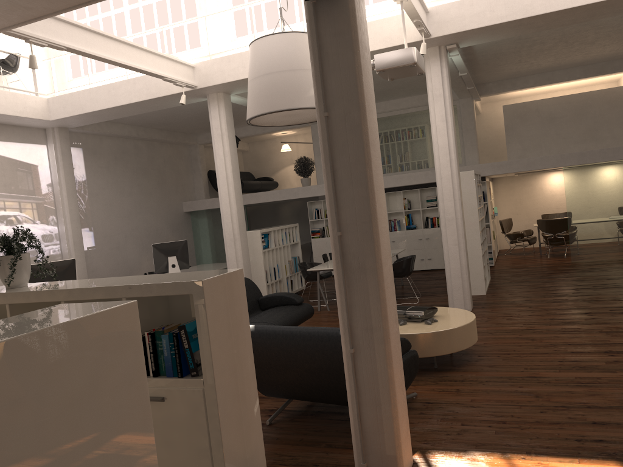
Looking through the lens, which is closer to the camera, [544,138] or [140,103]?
[140,103]

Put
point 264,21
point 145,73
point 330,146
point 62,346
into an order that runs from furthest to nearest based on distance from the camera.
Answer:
point 264,21, point 145,73, point 330,146, point 62,346

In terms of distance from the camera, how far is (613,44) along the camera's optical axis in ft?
41.7

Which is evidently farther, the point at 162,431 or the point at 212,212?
the point at 212,212

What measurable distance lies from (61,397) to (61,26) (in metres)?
7.16

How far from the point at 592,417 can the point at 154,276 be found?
14.0 ft

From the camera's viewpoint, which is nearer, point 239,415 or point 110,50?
point 239,415

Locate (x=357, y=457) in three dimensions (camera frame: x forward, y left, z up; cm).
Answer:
(443, -38, -184)

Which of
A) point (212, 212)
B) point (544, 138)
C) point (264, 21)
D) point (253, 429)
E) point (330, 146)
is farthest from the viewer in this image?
point (212, 212)

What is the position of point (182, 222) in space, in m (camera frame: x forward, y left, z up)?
(18.69, 4.46, 0.37)

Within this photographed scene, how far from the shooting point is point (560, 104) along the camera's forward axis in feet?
51.1

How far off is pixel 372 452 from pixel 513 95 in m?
16.8

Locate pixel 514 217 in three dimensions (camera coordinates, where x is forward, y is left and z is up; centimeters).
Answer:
(1946, -732, 58)

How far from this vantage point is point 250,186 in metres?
20.1

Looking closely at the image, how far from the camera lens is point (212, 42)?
1202 cm

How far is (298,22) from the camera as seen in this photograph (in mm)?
11400

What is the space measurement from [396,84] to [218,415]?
1251cm

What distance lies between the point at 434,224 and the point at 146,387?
14.1 metres

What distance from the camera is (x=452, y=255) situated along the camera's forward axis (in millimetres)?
10179

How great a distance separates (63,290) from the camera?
3847mm

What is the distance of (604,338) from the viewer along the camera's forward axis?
7.62 metres

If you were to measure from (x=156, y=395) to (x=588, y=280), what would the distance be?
11.1 metres

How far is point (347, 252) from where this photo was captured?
4.31 metres
